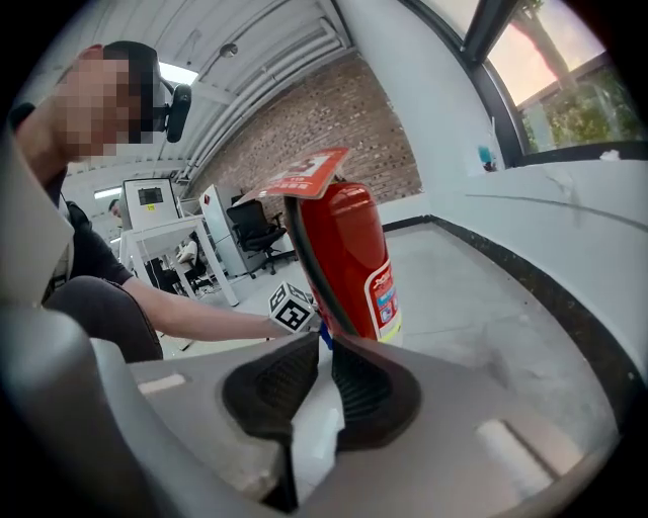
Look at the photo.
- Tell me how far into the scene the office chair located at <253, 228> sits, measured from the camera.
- About 1934 mm.
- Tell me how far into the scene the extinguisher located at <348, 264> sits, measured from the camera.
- About 161 mm.
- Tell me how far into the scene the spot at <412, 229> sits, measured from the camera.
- About 1492 mm.
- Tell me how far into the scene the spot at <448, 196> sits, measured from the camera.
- About 880 mm.
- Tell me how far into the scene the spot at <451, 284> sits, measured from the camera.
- About 504 mm.
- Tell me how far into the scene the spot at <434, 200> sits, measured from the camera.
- About 1208 mm.
